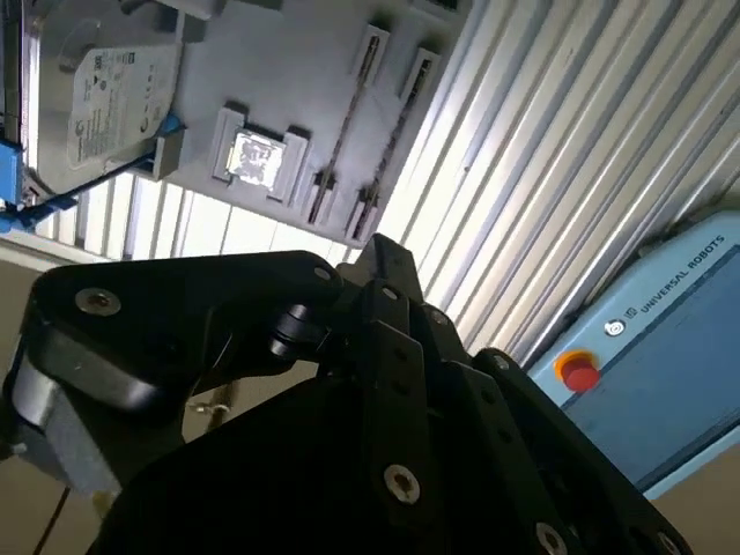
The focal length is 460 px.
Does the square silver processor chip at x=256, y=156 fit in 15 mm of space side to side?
no
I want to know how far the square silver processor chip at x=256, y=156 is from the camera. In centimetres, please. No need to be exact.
33 cm
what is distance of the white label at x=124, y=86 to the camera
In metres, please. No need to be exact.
0.25 m
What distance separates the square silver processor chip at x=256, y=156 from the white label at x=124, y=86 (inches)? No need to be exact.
4 in
